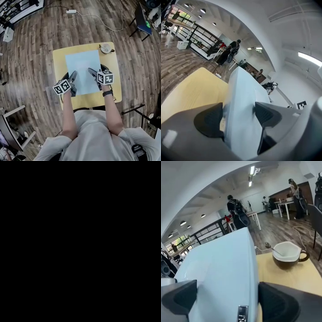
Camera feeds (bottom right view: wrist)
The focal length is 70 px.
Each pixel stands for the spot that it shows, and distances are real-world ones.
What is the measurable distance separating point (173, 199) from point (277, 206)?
652.5cm

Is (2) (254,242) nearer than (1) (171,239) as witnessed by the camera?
Yes

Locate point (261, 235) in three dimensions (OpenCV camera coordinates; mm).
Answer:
(696, -219, 2370)

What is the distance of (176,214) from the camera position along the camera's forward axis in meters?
2.023

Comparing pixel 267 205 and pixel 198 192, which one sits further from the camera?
pixel 267 205

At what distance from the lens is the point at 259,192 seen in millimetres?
5766

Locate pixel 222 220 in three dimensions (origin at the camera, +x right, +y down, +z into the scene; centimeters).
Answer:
(-73.0, -84.2, 248.7)

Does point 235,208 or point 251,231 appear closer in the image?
point 235,208

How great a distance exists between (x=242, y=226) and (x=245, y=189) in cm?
554.7

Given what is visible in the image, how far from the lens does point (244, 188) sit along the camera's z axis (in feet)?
18.685

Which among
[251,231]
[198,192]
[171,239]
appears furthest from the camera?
[171,239]

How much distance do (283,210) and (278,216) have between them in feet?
3.117

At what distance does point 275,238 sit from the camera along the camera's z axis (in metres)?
1.871

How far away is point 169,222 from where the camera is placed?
2148mm

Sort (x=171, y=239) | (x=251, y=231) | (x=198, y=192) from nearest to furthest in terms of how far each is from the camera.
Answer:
(x=198, y=192)
(x=251, y=231)
(x=171, y=239)

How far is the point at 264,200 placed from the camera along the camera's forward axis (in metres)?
6.082

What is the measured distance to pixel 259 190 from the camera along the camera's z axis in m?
5.718

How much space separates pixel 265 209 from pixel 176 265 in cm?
836.3

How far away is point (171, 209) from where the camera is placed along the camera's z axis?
1906mm

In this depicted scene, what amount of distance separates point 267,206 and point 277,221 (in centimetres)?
393.6

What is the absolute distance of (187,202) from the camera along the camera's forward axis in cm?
183.5

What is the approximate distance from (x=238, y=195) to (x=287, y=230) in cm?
585.9

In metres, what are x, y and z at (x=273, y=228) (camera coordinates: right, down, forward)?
(1.249, -0.525, 2.594)
